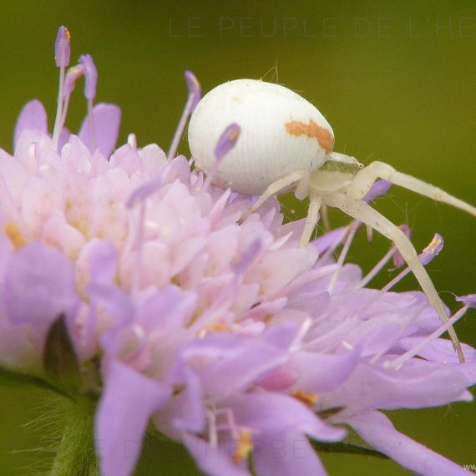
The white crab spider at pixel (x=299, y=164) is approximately 0.006 m in width.
